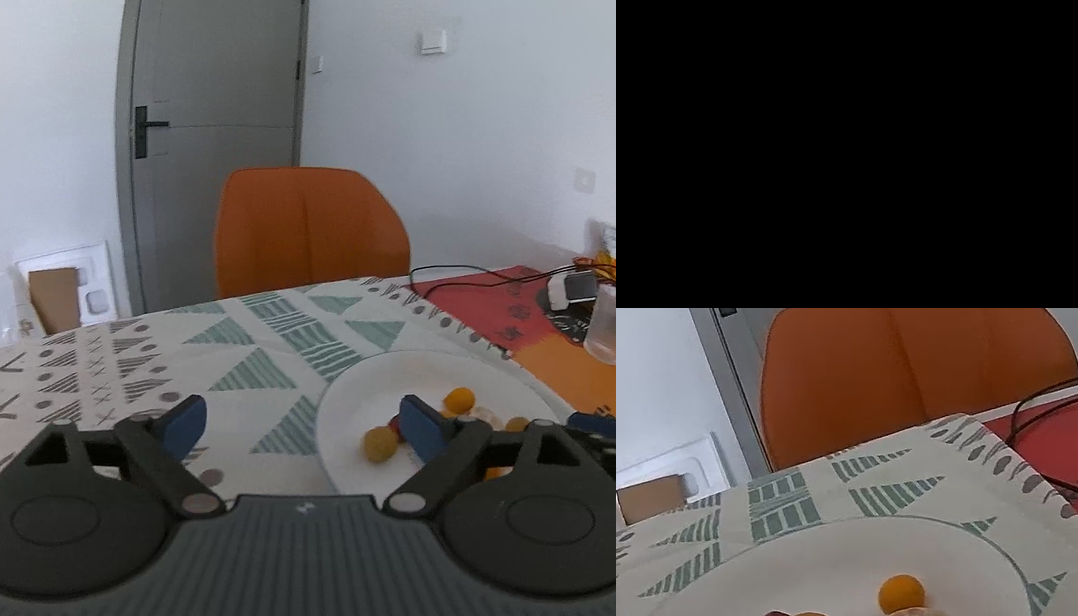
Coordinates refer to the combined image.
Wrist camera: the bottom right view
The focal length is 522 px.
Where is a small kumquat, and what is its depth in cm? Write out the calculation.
Position in the image: (901, 593)
Edges: (878, 598), (924, 588)
Apparent size = sqrt((924 - 878)^2 + (598 - 588)^2) = 47 px
Actual size: about 2.4 cm
Depth = focal length * actual size / apparent size = 522 * 2.4 / 47 = 26.7 cm
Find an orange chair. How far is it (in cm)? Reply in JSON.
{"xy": [918, 354], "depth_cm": 77.0}
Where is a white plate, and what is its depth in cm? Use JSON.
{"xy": [978, 564], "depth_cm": 24.1}
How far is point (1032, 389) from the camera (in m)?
0.713
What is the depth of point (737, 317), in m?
1.553
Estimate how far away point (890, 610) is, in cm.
25.9
